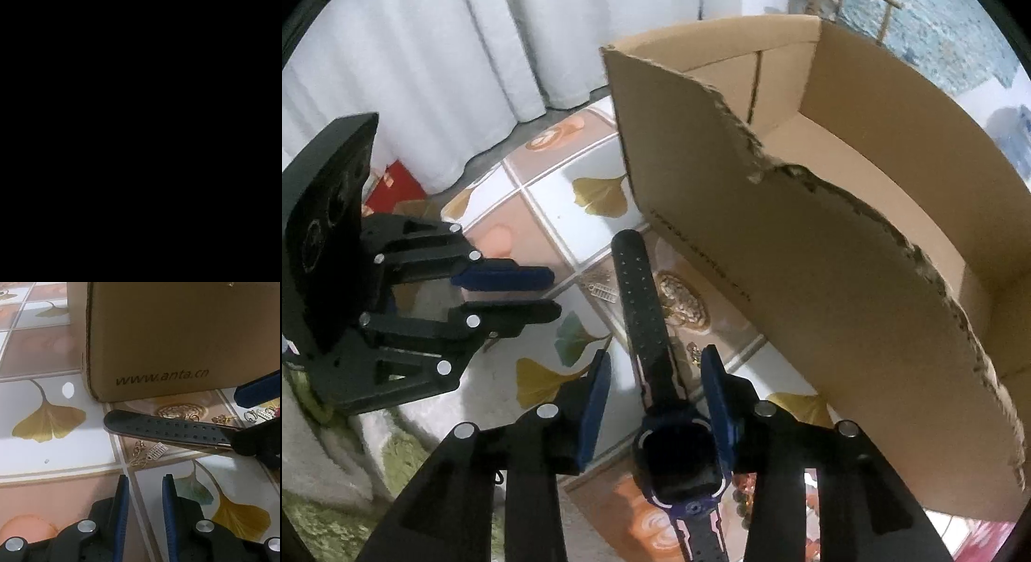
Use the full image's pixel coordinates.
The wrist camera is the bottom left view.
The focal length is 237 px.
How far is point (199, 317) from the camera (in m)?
0.138
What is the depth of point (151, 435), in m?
0.158
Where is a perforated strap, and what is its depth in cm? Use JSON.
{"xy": [168, 427], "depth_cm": 16.4}
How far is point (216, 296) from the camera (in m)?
0.127
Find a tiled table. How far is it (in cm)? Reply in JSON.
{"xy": [28, 364], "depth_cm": 19.4}
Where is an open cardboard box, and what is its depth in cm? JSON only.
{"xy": [182, 326], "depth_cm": 14.0}
